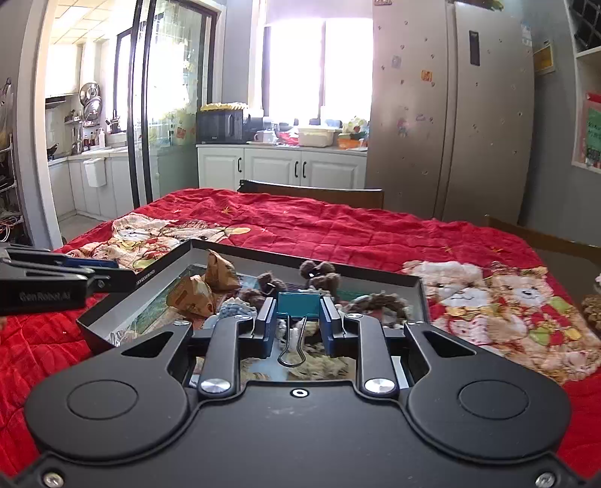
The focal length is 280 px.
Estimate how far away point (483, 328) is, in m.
0.256
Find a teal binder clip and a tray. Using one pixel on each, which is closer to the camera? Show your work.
Teal binder clip: at (298, 303), depth ≈ 12.9 cm
Tray: at (422, 296), depth ≈ 27.9 cm
Compare the depths: 12.9 < 27.9
Closer to the camera: teal binder clip
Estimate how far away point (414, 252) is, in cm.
45.5
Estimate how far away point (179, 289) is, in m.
0.270
